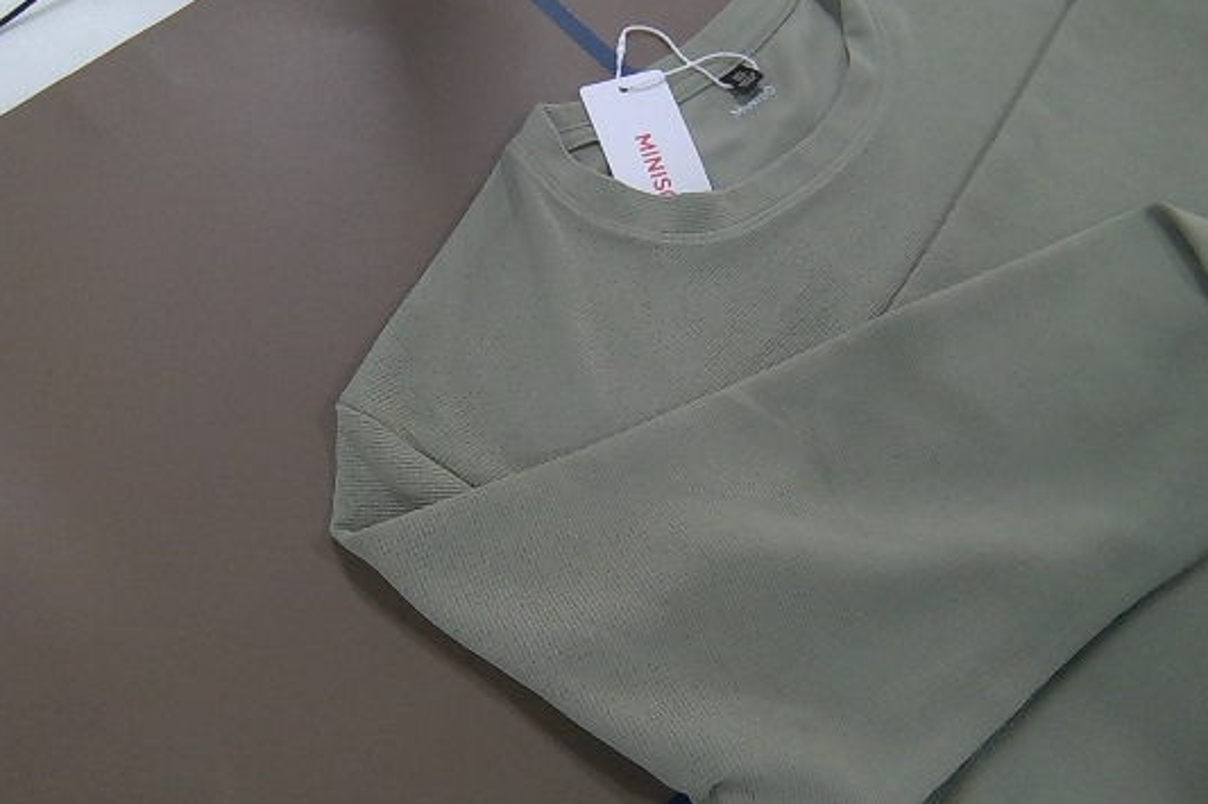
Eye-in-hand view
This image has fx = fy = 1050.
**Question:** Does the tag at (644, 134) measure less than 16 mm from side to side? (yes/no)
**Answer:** no

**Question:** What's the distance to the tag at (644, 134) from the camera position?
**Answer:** The camera is 47.4 cm from the tag at (644, 134).

